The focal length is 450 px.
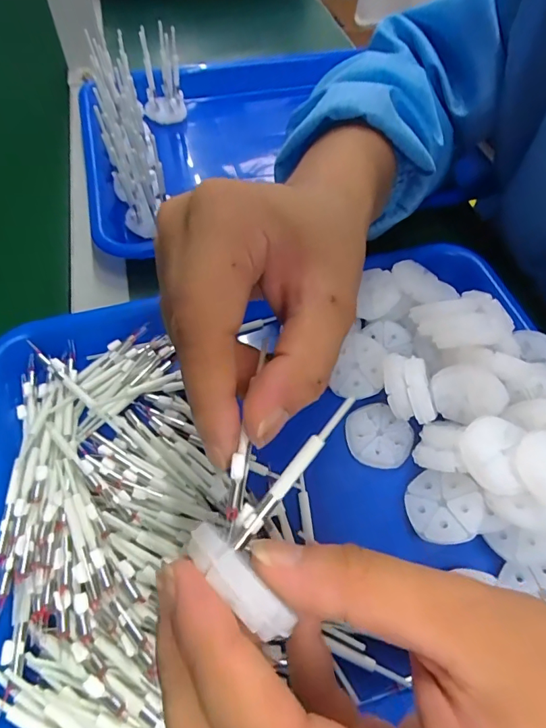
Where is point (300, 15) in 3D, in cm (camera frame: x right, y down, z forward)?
(4.7, -58.4, 72.0)

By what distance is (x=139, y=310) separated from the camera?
0.281 m

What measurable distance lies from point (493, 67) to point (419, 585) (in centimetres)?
30.2

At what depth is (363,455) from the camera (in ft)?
0.843

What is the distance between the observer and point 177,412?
263 millimetres

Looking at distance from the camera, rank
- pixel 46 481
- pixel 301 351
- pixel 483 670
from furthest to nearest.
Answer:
pixel 46 481 → pixel 301 351 → pixel 483 670

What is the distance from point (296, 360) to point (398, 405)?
12.4cm

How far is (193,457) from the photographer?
249mm

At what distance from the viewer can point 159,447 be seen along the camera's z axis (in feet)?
0.820

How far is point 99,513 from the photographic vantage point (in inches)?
8.52

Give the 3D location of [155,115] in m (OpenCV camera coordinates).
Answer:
(-0.113, -0.240, 0.421)

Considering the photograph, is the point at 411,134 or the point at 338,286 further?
the point at 411,134

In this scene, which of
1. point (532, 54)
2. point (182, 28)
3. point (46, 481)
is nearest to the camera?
point (46, 481)

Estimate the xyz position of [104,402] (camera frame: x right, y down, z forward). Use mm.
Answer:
(-97, 22, 260)

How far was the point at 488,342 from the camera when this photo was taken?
0.777 feet

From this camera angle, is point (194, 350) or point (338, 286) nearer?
point (194, 350)

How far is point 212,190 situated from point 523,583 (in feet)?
0.762

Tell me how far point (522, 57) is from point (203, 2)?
0.544 metres

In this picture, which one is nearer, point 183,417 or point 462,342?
point 462,342

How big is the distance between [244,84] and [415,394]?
384mm

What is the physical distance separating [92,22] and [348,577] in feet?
2.652

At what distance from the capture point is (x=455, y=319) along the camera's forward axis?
249 millimetres

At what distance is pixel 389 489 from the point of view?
25.7cm
